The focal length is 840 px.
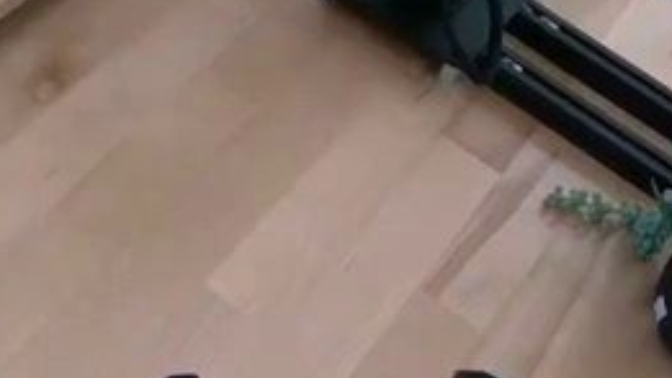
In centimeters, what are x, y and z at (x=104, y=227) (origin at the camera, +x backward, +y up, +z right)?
(-45.5, -2.1, -13.0)

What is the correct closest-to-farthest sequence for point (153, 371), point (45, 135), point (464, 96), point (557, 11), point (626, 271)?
point (153, 371) < point (45, 135) < point (626, 271) < point (464, 96) < point (557, 11)

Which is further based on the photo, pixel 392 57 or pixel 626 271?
pixel 392 57

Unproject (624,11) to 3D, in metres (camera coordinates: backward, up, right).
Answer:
(-0.667, 0.132, 0.216)

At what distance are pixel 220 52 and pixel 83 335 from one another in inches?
8.50

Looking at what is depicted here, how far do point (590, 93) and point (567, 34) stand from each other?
45 millimetres

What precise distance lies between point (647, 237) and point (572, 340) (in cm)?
9.0

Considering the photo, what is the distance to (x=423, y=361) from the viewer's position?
0.461m

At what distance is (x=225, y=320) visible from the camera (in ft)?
1.455

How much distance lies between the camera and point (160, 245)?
45.8 centimetres

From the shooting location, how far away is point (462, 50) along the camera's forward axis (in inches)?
22.30

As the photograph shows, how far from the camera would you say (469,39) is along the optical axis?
0.578m

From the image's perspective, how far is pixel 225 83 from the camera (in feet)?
1.749

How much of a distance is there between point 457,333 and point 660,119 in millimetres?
228

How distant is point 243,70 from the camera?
0.544 metres

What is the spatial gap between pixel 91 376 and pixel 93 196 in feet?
0.356

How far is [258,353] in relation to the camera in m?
0.437

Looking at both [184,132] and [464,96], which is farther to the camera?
[464,96]

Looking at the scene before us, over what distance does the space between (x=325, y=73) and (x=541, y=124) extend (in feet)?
0.496

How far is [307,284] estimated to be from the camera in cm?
46.9

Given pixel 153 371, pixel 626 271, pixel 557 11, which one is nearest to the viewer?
pixel 153 371

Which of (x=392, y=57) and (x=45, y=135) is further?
(x=392, y=57)

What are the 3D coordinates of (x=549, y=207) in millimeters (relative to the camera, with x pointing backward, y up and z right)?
(-545, -13, 134)
